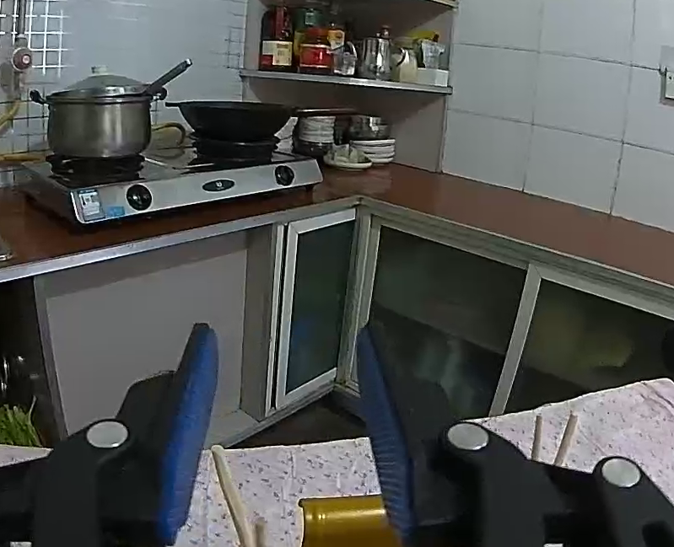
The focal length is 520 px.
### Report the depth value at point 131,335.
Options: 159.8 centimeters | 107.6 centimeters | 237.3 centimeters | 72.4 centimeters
107.6 centimeters

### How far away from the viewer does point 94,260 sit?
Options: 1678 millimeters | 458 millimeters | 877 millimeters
877 millimeters

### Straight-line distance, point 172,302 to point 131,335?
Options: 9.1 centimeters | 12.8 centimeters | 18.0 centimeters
12.8 centimeters

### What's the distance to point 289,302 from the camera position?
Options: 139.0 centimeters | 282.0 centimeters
139.0 centimeters

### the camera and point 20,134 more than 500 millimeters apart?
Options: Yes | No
Yes

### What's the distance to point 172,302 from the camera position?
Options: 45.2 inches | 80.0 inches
45.2 inches

